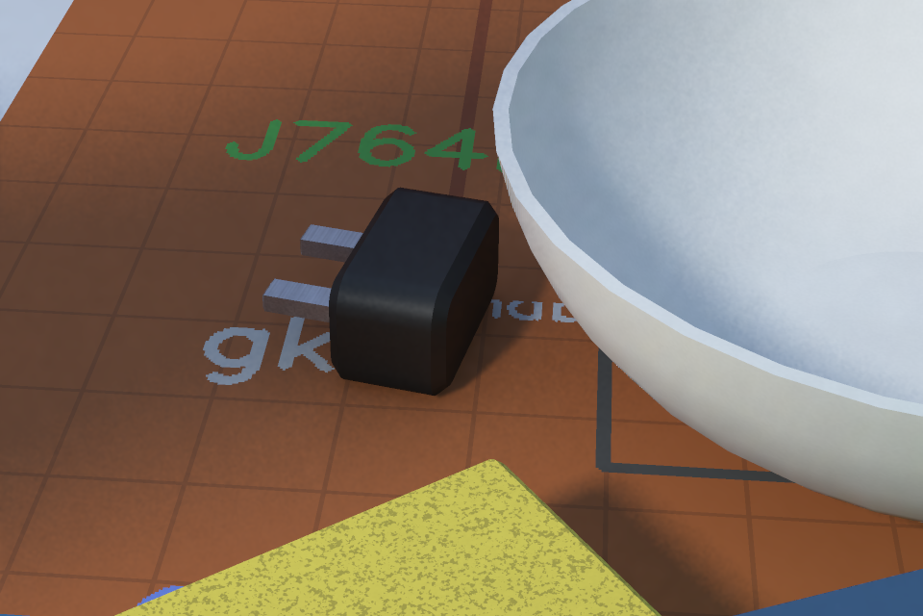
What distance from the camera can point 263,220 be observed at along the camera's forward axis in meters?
0.410

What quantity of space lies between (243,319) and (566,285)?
0.099 m

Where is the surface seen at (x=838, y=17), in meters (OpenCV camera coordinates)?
(0.089, -0.068, 0.412)

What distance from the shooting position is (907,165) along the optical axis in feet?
1.341

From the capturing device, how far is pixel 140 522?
1.064ft

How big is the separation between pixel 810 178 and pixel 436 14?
5.54 inches

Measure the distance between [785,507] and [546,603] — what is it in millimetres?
80

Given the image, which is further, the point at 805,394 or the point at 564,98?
the point at 564,98

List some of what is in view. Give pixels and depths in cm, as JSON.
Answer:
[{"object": "charger", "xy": [401, 289], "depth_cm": 34.3}]

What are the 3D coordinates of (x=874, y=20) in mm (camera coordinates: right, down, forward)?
(97, -67, 412)

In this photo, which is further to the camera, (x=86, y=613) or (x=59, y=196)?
(x=59, y=196)

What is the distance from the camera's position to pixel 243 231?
0.406 m

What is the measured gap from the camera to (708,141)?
400 mm

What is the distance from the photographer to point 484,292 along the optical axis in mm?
371

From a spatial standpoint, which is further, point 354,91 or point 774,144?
point 354,91

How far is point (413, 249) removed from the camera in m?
0.354

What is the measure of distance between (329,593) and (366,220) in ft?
0.516

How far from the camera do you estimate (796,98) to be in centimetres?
41.0
